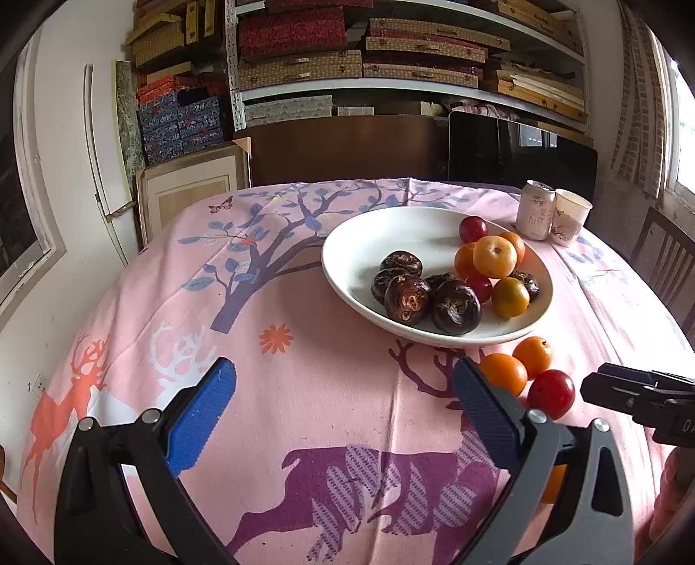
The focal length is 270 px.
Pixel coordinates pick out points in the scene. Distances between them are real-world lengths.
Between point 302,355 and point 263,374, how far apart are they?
3.5cm

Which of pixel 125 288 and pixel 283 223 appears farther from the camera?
pixel 283 223

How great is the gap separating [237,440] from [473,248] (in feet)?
0.90

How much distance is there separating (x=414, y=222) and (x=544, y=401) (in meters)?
0.29

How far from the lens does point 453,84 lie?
0.87 m

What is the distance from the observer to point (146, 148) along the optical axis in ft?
3.34

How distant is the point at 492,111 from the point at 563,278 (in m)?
1.15

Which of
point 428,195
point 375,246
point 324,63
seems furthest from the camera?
point 324,63

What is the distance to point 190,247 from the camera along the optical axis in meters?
0.37

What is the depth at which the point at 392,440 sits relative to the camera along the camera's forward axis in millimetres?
153

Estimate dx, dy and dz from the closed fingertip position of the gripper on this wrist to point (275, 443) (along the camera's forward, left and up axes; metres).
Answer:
(0.022, 0.046, -0.070)

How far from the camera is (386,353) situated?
212mm

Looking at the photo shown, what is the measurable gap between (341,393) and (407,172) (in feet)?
3.64

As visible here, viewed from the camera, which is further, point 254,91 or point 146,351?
point 254,91

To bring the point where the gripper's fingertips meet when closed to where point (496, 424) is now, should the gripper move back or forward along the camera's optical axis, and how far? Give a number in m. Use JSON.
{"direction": "back", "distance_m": 0.061}

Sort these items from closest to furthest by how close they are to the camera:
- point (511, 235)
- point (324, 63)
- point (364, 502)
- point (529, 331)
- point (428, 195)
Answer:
point (364, 502)
point (529, 331)
point (511, 235)
point (428, 195)
point (324, 63)

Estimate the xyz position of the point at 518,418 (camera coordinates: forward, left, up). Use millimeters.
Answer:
(64, -55, -42)

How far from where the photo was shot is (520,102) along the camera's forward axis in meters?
0.85

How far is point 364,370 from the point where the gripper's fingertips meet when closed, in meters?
0.08

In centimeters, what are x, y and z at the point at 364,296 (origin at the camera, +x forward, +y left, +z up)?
(25.5, -2.0, -0.9)

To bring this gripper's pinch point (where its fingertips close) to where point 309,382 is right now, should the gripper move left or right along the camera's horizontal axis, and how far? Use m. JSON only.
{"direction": "left", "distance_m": 0.026}

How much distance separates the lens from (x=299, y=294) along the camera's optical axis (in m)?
0.28

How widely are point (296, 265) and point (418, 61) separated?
1194 millimetres

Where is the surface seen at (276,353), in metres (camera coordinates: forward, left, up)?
(0.215, 0.056, -0.056)

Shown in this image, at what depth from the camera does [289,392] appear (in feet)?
0.61

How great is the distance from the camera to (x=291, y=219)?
42.3 cm

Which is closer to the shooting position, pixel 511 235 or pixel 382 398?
pixel 382 398
